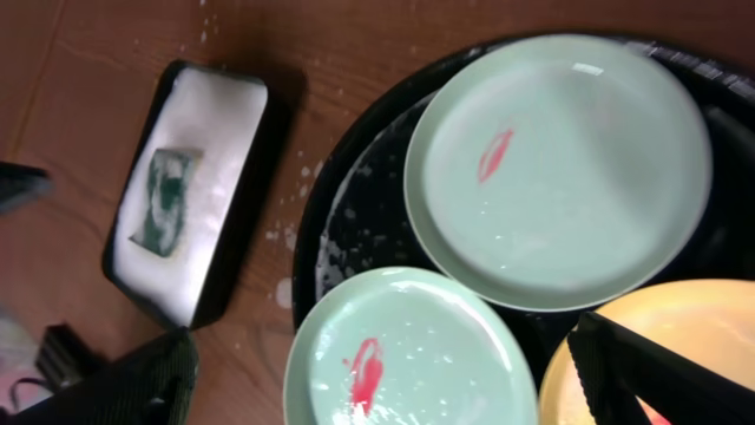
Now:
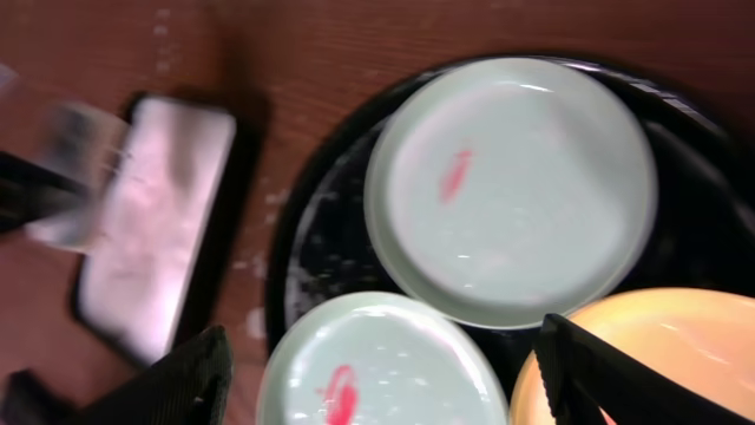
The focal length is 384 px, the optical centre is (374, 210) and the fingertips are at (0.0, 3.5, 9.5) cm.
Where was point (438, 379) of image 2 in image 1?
[465, 357]
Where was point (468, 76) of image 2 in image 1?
[518, 54]
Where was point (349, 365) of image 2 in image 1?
[376, 338]
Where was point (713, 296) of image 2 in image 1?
out of view
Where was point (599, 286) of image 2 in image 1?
[643, 275]
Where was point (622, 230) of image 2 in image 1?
[671, 219]
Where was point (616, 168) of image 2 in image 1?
[669, 155]
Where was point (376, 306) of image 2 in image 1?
[406, 282]
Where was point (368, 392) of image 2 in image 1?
[394, 366]
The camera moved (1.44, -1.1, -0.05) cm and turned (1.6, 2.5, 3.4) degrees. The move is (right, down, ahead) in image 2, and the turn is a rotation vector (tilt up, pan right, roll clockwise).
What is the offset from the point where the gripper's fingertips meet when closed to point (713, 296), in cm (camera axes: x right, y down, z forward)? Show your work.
In image 1: out of view, so can't triangulate
Depth ≈ 20.0 cm
Right of the camera ≈ 17.9 cm
Down from the camera ≈ 4.5 cm
From the fingertips = (right, down, depth) − fingertips = (17.9, 4.5, 20.0) − (0.0, 3.5, 9.5) = (17.9, 1.0, 10.5) cm
Between the fingers? no
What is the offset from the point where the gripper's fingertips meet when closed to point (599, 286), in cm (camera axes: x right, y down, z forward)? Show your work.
In image 1: (643, 275)
Lens distortion: small
Without the rotation = (643, 275) rotated by (-1.6, -2.5, -3.4) degrees = (623, 269)
Shift in x = 623 − 599 = 24 px
Pixels from centre = 623 − 374 = 249 px
Depth = (focal length × move right − pixels from centre × move ahead) ÷ shift = (384 × 1.44 − 249 × (-0.05)) ÷ 24 = (552.96 − (-12.45)) ÷ 24 = 565.41 ÷ 24 = 23.6 cm
Right of the camera ≈ 14.0 cm
Down from the camera ≈ 4.7 cm
From the fingertips = (right, down, depth) − fingertips = (14.0, 4.7, 23.6) − (0.0, 3.5, 9.5) = (14.0, 1.2, 14.1) cm
Between the fingers? no
